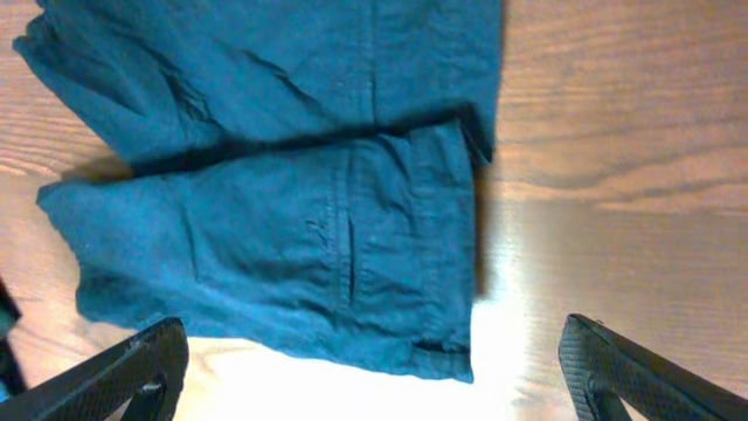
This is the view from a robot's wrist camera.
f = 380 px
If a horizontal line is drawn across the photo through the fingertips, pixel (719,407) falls below it.
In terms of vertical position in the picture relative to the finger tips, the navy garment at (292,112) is further up.
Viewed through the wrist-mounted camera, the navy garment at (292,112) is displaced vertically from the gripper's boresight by 0.8 cm up.
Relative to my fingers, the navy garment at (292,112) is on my left.
